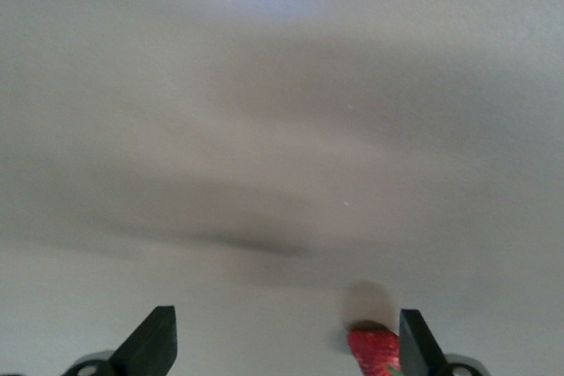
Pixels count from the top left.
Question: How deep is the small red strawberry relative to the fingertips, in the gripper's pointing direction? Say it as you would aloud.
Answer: five centimetres

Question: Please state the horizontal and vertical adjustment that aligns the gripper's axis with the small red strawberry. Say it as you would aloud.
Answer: right: five centimetres, down: five centimetres

